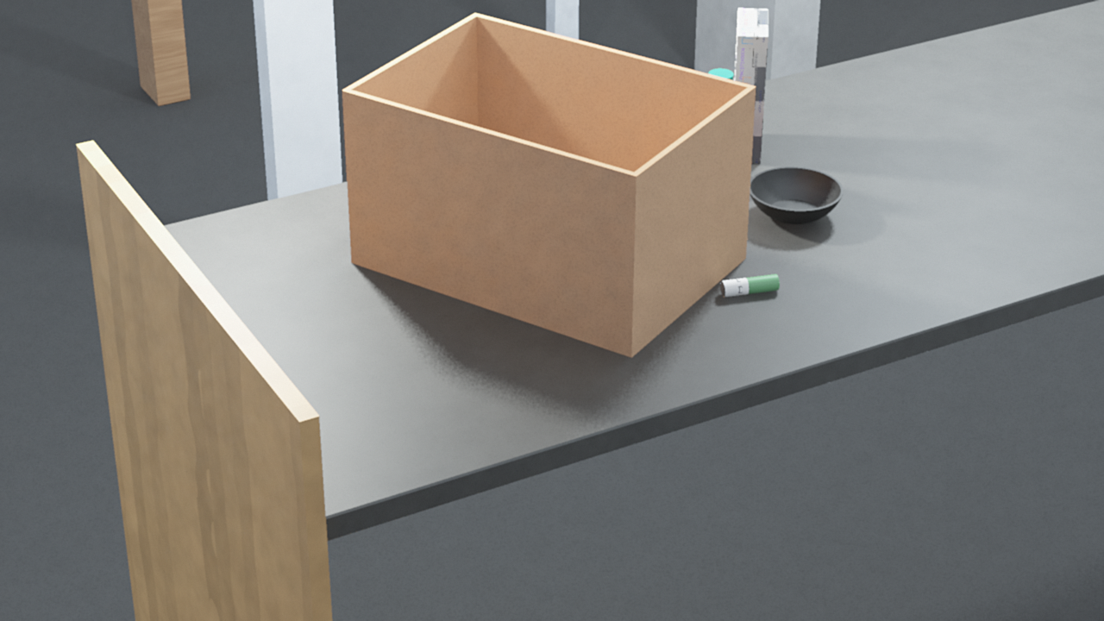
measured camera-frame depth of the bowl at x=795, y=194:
2.62 metres
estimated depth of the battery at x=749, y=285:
2.41 metres
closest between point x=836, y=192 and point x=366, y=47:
point x=836, y=192
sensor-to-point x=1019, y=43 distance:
3.03 metres
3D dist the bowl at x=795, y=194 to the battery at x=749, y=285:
0.24 metres
